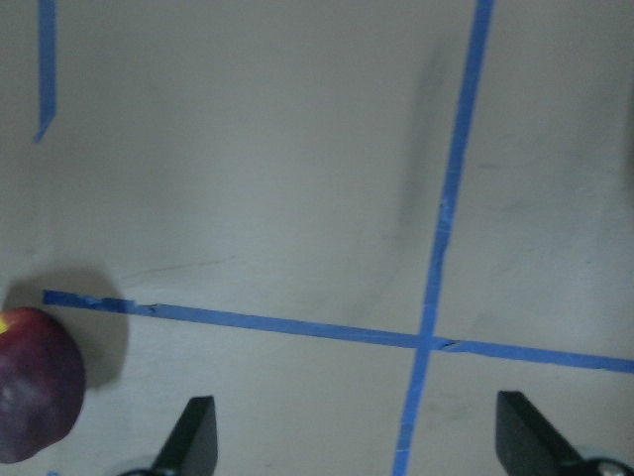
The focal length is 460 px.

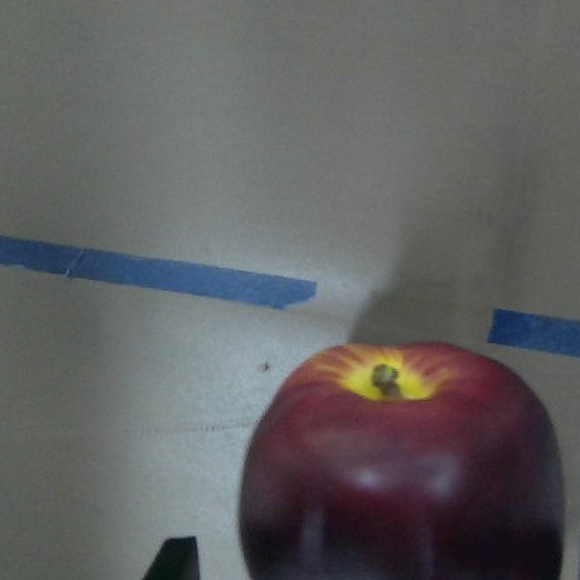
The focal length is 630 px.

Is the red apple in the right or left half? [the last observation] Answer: right
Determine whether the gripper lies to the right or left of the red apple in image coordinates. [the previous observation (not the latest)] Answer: right
